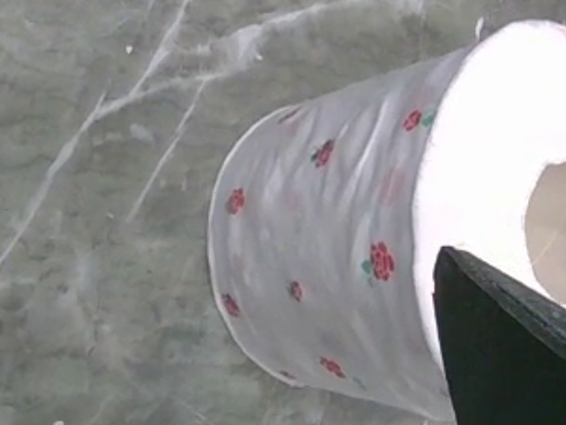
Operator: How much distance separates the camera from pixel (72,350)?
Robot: 0.260 meters
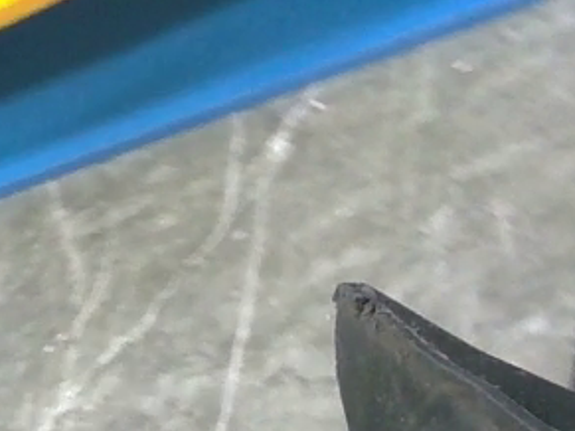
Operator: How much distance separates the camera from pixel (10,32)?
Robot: 0.629 meters
